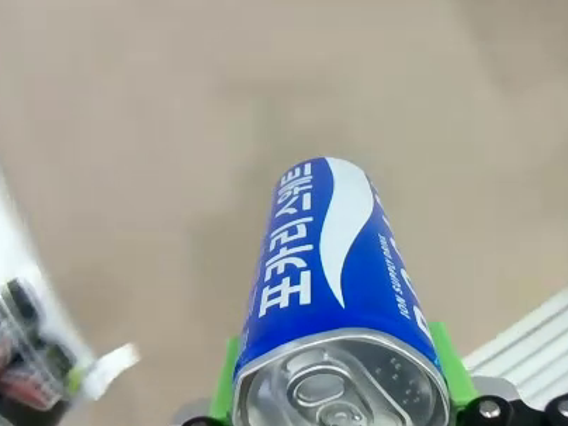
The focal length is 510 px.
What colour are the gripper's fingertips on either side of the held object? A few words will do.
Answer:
Bright green
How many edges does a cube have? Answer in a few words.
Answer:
Twelve edges
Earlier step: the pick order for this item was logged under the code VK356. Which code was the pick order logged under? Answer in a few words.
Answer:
VK356
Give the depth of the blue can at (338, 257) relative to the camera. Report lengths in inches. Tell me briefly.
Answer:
Around 5.2 inches.
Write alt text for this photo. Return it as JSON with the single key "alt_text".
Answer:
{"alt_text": "A drink can with Korean lettering and a white wave design, held in a gripper above a plain beige surface."}
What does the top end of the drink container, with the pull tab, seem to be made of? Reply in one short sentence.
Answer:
It seems to be made of silvery metal.
